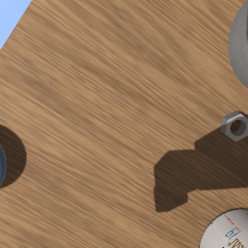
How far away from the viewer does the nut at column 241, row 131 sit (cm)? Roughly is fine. 32 cm.
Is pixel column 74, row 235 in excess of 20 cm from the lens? Yes.
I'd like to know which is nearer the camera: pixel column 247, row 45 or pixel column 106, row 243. Pixel column 247, row 45.
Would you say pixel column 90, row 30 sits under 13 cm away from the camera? No.
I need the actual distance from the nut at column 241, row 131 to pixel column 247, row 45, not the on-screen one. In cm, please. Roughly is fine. 6 cm.
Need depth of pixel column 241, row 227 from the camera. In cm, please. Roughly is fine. 31 cm.
